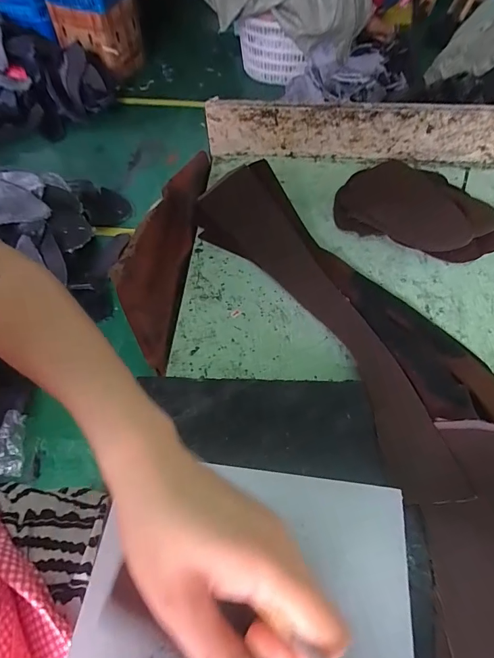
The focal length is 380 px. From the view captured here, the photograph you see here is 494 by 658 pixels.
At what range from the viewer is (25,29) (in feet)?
6.759

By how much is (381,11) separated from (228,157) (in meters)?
2.401

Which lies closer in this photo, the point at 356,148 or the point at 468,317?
the point at 468,317

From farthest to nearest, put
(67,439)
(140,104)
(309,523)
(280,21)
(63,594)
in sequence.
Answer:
(140,104)
(280,21)
(67,439)
(63,594)
(309,523)

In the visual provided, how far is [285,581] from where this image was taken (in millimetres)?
158

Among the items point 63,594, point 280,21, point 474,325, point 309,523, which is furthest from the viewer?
point 280,21

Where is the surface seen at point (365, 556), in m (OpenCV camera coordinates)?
(0.075, 0.144, 0.233)

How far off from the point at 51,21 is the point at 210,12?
84.0cm

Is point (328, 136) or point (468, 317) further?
point (328, 136)

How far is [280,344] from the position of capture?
38.9cm

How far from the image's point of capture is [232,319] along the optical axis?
0.410m

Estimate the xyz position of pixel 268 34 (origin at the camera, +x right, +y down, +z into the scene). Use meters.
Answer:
(0.112, -1.517, 2.003)

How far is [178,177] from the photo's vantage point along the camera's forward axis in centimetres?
55.7

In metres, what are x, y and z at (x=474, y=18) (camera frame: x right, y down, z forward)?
(1.065, -1.453, 1.810)

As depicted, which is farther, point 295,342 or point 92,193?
point 92,193

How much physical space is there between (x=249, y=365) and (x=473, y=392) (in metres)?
0.205

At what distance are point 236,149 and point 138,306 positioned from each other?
0.297 m

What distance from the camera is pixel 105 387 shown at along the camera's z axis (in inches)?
9.38

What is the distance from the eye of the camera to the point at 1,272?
10.58 inches

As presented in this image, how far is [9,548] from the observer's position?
33.7cm

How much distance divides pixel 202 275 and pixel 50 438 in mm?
888

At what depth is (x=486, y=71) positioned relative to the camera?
1849mm

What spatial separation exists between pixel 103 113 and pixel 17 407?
170.3 centimetres
